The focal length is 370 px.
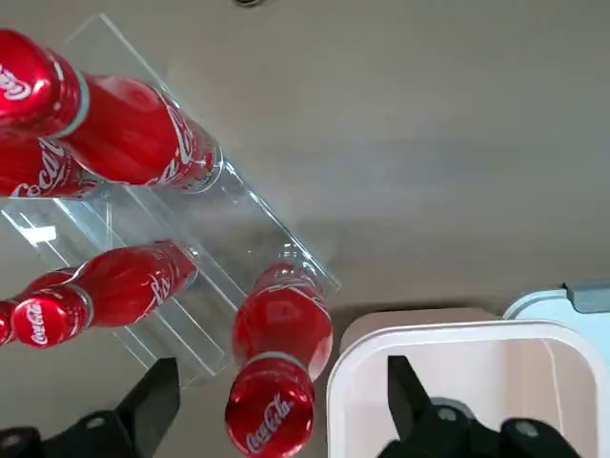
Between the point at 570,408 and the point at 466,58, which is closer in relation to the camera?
the point at 570,408

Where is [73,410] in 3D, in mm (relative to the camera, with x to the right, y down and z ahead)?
(-288, 223, 454)

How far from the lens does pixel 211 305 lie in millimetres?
447

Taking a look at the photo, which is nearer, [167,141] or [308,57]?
[167,141]

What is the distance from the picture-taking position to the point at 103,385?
17.79 inches

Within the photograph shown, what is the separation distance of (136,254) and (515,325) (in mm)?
301

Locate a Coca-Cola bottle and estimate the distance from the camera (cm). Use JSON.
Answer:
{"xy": [276, 362], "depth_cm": 12.4}

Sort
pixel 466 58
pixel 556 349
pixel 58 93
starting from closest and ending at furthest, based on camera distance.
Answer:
pixel 58 93, pixel 556 349, pixel 466 58

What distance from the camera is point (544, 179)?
0.437 meters

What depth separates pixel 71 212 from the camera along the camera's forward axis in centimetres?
35.8

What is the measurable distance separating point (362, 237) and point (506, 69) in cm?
25.9

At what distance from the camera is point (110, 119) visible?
0.143 meters

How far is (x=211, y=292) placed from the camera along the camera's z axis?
446mm

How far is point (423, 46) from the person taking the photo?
42.8cm

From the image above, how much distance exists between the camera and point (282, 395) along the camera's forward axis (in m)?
0.113

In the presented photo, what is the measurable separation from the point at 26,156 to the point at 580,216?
0.550 metres

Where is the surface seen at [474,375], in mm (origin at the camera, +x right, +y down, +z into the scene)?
(205, 176, 447)

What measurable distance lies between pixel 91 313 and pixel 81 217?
0.684ft
